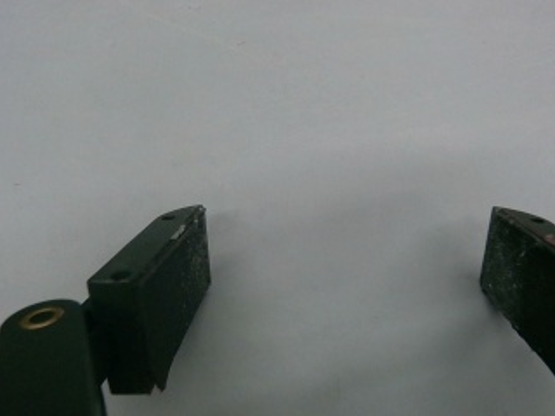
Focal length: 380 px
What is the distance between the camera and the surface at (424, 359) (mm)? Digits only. 95
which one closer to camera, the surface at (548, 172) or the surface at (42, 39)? surface at (548, 172)
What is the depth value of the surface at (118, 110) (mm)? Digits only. 143
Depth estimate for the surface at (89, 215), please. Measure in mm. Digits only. 123
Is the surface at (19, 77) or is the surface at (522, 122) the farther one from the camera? surface at (19, 77)
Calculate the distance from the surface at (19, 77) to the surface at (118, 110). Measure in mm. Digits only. 47
